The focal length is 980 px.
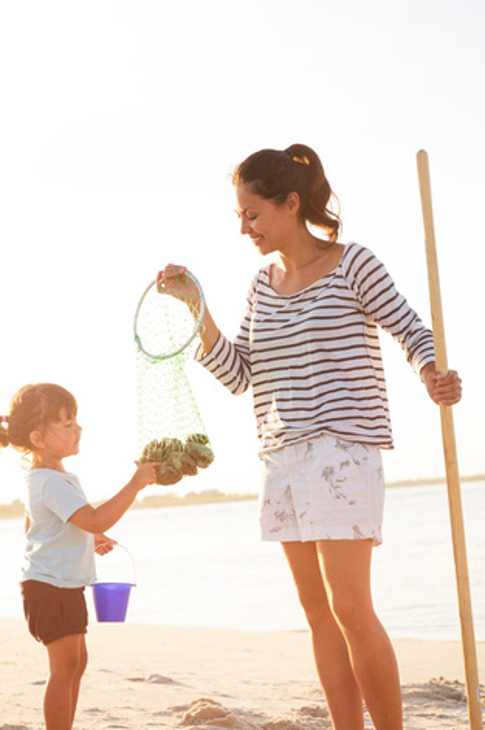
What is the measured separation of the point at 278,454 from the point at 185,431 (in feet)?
1.31

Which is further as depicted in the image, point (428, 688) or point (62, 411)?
point (428, 688)

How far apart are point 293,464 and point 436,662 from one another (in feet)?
12.4

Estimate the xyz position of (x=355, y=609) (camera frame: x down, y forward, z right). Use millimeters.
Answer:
(829, 3269, 383)

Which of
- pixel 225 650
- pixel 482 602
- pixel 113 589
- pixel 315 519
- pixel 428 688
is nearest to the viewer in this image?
pixel 315 519

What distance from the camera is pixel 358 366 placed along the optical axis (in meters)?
3.45

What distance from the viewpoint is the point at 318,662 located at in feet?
11.6

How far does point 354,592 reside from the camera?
328cm

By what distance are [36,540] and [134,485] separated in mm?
497

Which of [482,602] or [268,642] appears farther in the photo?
[482,602]

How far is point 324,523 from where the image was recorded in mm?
3305

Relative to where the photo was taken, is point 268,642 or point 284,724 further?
point 268,642

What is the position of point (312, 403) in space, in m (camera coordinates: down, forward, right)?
(0.14, 3.46, 0.25)

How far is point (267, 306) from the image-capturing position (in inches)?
147

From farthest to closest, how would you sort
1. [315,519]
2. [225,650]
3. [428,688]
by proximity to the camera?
[225,650]
[428,688]
[315,519]

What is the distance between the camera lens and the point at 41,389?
383 centimetres

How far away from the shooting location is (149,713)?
4.65 m

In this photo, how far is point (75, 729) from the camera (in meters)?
4.23

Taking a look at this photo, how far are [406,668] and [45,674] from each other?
7.78ft

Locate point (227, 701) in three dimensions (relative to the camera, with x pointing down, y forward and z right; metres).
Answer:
(1.77, 5.06, -0.08)

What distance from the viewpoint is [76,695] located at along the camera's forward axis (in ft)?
12.1

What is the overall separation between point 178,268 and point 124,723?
2.13m

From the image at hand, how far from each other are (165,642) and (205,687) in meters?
2.30
